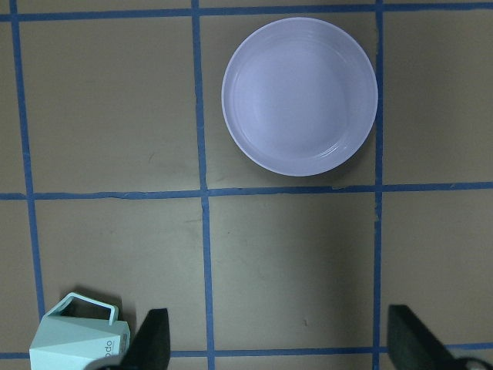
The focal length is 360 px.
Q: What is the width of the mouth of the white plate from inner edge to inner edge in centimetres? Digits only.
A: 19.1
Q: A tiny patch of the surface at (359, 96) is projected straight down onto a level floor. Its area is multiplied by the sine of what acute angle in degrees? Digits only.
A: 67
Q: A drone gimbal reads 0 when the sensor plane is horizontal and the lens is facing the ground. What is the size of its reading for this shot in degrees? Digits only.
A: 6
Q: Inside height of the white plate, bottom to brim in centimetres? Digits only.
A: 1.9
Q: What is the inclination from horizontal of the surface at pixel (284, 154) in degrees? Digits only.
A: 20
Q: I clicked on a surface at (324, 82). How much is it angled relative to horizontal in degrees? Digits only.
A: 2
